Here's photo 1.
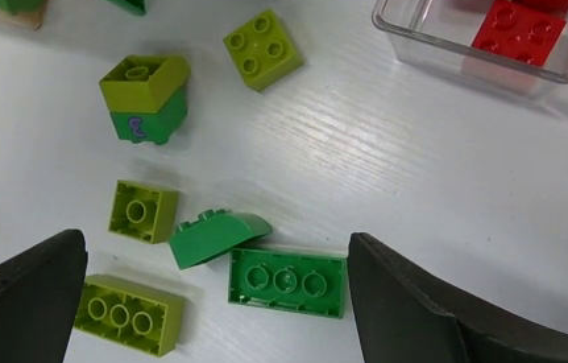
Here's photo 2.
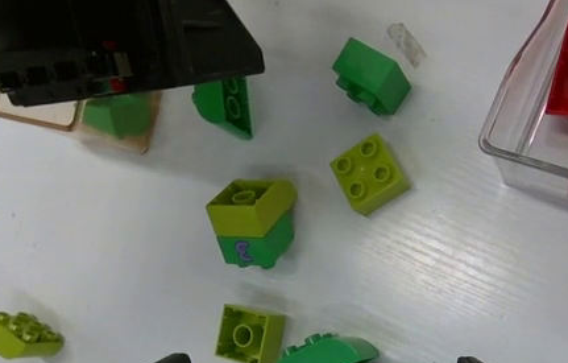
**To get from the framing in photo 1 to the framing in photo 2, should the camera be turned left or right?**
left

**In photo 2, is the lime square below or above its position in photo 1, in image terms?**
below

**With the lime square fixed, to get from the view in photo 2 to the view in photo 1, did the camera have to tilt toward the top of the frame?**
no

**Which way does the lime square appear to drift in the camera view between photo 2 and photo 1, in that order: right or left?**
left

